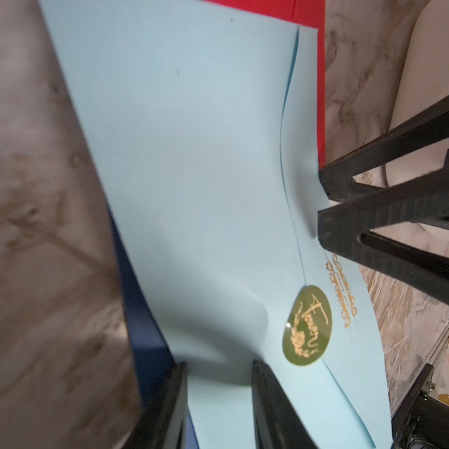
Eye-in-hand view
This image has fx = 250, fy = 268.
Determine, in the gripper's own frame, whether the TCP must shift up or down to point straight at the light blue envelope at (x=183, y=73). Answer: Up.
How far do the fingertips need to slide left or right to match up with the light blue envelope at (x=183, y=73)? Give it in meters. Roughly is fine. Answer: Left 0.01 m.
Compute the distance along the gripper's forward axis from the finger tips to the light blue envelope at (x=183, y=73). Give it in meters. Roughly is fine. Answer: 0.02 m.
